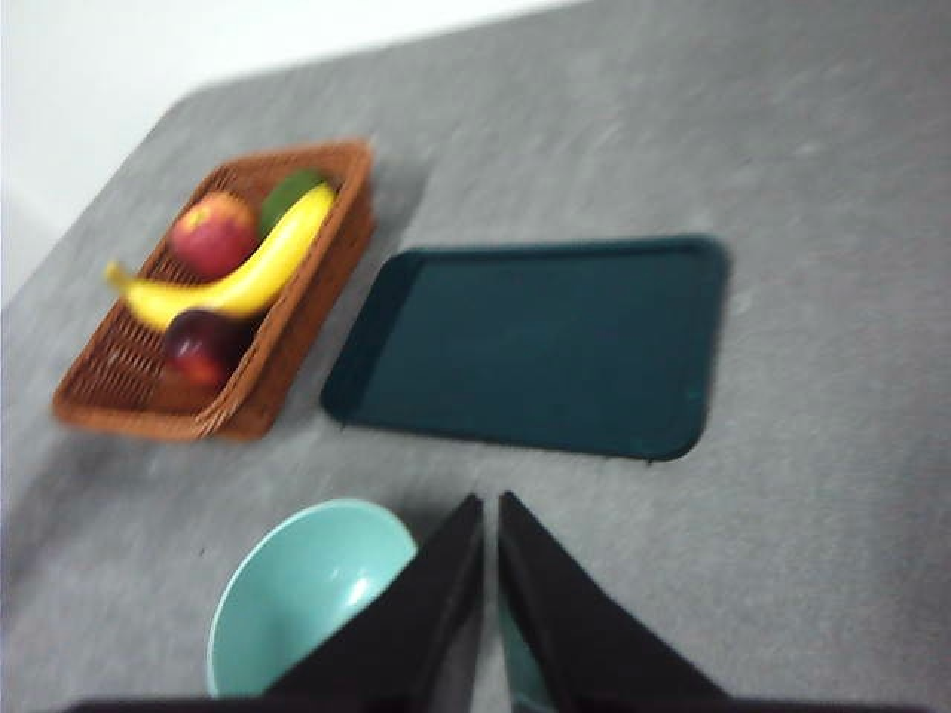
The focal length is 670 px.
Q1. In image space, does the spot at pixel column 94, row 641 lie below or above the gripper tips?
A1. below

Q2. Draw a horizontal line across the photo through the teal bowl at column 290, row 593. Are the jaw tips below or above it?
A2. above

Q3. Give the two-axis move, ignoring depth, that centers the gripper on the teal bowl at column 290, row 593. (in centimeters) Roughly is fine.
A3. left 11 cm, then down 19 cm

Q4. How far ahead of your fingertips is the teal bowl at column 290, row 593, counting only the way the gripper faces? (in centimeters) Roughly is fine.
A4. roughly 20 cm

